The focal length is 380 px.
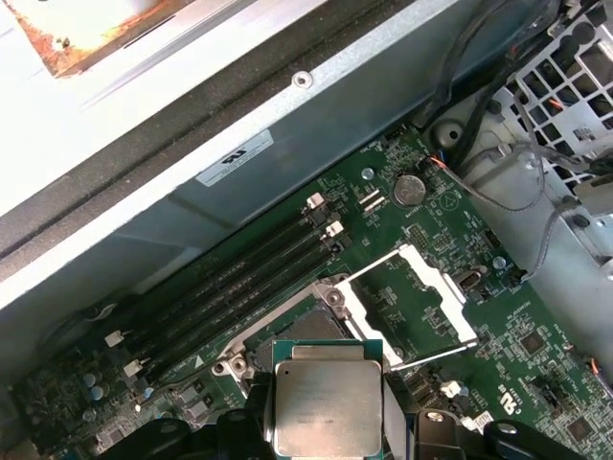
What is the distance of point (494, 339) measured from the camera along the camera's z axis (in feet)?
0.773

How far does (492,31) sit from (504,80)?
5.1 centimetres

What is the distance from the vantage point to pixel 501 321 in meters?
0.237

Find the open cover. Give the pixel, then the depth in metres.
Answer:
[450, 297], 0.187 metres

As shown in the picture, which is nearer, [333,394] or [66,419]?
[333,394]

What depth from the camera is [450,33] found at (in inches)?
6.10

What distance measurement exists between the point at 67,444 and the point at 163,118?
237 mm

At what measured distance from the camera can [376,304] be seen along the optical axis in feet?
0.779

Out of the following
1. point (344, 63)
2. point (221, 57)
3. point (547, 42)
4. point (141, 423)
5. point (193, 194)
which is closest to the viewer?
point (344, 63)

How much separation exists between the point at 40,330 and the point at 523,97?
0.994ft

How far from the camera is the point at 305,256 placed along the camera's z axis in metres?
0.237

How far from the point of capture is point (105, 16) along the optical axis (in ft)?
0.864

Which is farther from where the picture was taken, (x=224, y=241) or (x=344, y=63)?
(x=224, y=241)

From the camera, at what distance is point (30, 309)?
0.506 feet

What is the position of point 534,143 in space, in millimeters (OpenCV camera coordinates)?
(136, -54, 223)

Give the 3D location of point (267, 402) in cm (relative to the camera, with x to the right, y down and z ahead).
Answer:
(-1.3, 5.8, 13.0)

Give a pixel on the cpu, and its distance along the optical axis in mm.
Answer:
[328, 408], 143 mm

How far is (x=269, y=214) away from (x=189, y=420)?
13.6cm

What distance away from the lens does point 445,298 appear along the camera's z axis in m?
0.189
